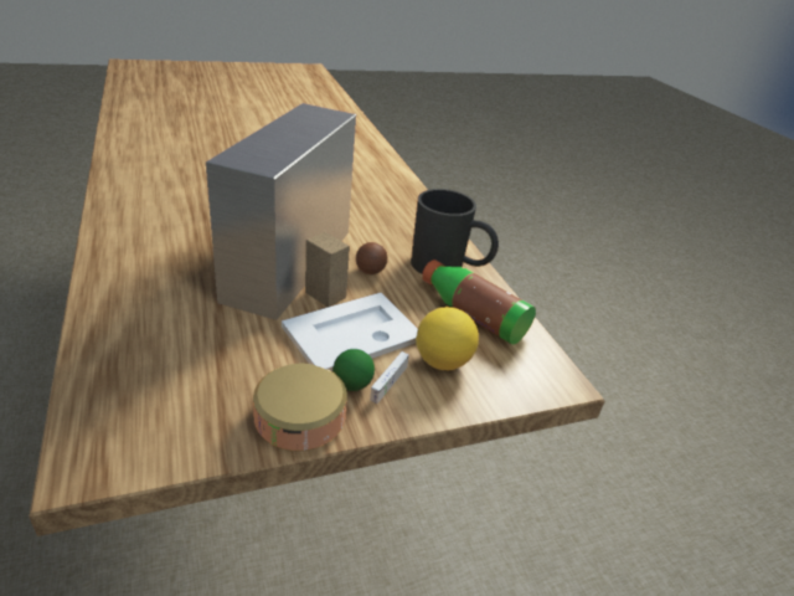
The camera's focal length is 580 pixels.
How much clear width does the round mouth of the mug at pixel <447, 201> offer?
0.07 m
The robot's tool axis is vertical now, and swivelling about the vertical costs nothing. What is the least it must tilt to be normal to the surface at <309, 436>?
90°
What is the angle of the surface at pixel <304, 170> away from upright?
0°
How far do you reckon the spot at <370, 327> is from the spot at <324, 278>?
0.08 m
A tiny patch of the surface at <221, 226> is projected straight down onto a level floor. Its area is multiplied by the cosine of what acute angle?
90°
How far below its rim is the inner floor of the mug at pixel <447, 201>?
0.09 m
